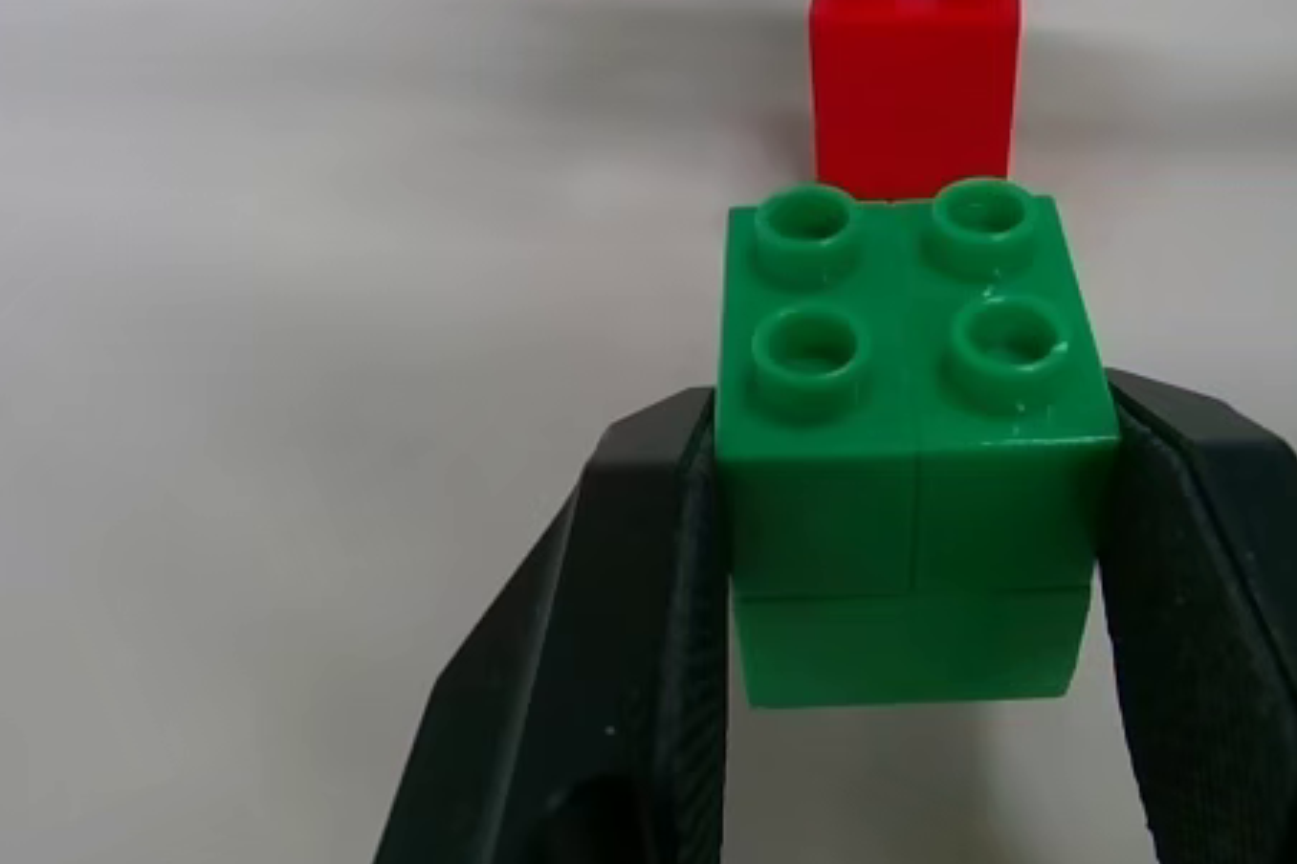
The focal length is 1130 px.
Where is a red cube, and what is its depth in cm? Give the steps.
Location: (913, 7)
Edge pixels: (810, 50), (1017, 50)
Span in pixels = 1017 - 810 = 207 px
Physical span ≈ 3.0 cm
Depth = focal length · physical span / span in pixels = 1130 · 3.0 / 207 = 16.4 cm
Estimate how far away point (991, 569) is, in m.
0.095
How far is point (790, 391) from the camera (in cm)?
8.6
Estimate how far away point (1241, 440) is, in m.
0.076
